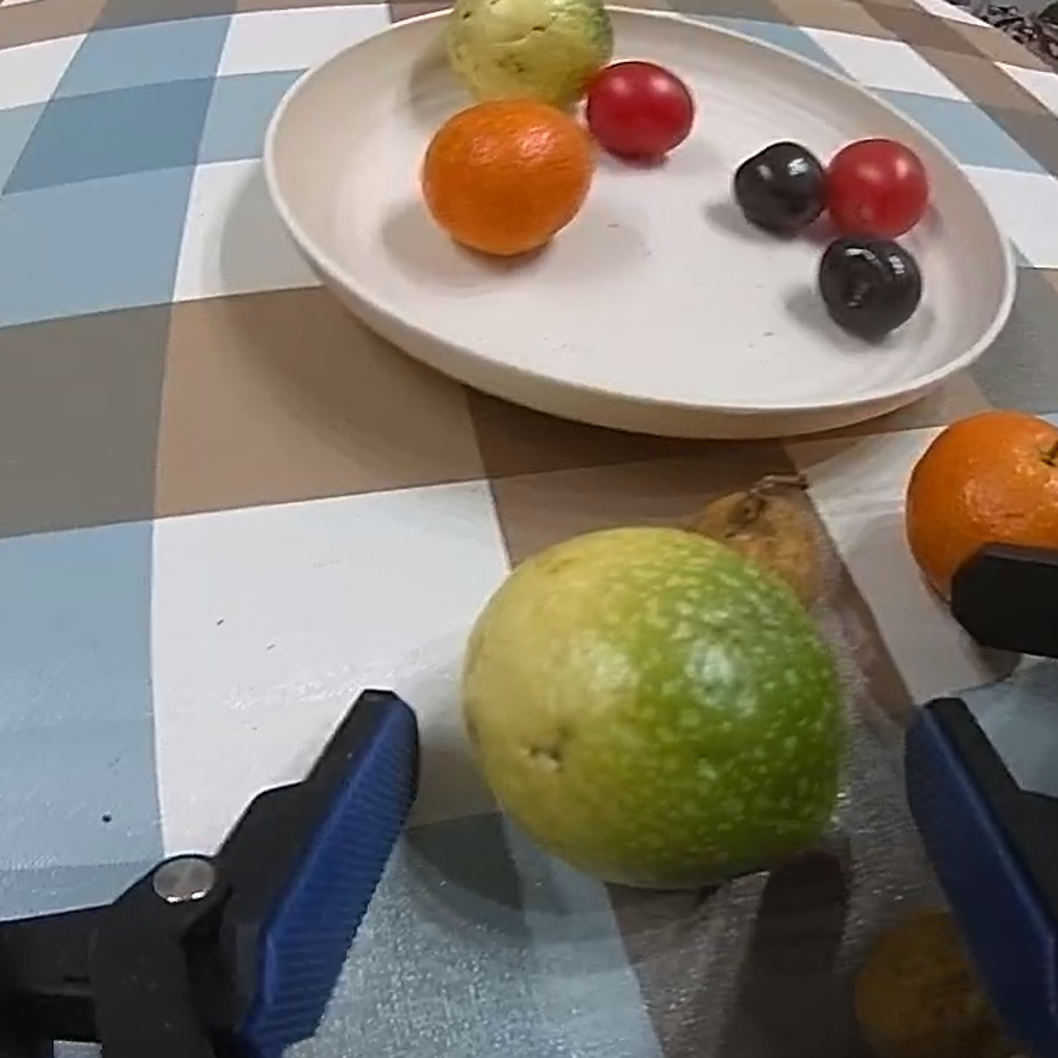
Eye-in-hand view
**Question:** If the photo were flipped upside down, which of the green fruit at pixel (650, 686) or the red tomato at pixel (633, 107) would end up nearer the bottom edge?
A: the green fruit
B: the red tomato
**Answer:** B

**Question:** If the green fruit at pixel (650, 686) were moved to exactly where the orange at pixel (509, 164) is, would it look bigger in the photo?
A: yes
B: no
**Answer:** B

